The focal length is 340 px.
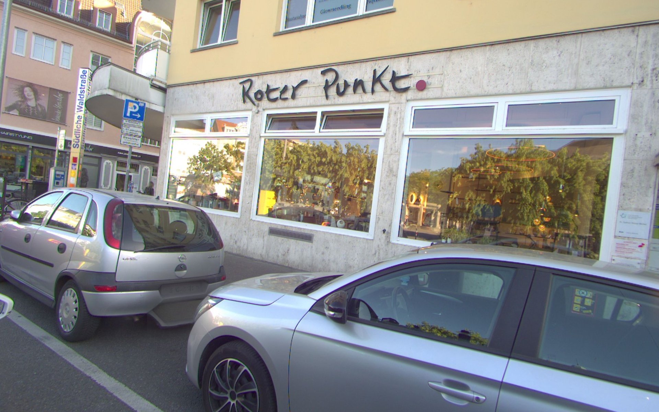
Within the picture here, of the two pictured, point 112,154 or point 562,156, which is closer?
point 562,156

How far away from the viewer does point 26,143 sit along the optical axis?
21.4m

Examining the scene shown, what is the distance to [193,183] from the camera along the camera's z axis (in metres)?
10.9

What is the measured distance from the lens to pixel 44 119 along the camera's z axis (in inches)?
858

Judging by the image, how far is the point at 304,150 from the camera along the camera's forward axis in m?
16.1

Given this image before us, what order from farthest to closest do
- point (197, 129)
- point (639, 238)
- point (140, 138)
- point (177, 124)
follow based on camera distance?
point (197, 129) → point (177, 124) → point (140, 138) → point (639, 238)

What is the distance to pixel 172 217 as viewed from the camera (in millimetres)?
3724

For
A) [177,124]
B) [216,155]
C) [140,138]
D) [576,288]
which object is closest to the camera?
[576,288]

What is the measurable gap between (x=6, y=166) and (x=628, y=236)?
34999 mm

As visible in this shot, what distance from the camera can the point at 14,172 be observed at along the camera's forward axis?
25559 mm

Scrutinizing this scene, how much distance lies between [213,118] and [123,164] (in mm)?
21246

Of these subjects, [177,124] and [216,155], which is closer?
[177,124]

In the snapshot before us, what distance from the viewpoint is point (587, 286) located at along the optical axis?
149 centimetres

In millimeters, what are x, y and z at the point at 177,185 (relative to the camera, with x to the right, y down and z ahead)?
(-4665, -869, 10316)

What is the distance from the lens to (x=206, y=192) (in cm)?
924

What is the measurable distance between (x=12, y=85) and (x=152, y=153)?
8330mm

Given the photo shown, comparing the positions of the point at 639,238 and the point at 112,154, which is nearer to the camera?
the point at 639,238

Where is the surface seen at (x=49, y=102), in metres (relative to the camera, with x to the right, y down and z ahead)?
(-18.17, -7.04, 21.91)

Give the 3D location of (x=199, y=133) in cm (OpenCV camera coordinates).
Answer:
(-365, -218, 941)

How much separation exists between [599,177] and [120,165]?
94.7 ft

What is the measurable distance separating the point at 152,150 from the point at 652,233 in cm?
2813

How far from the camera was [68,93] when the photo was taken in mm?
22424

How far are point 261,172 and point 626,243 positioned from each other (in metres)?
6.88
